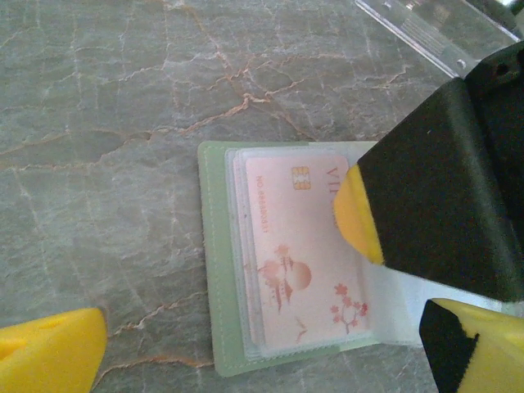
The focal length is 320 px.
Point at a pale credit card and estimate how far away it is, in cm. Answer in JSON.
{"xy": [312, 296], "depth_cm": 14.7}
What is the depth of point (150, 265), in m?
0.144
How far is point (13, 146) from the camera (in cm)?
14.3
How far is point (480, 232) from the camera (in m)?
0.081
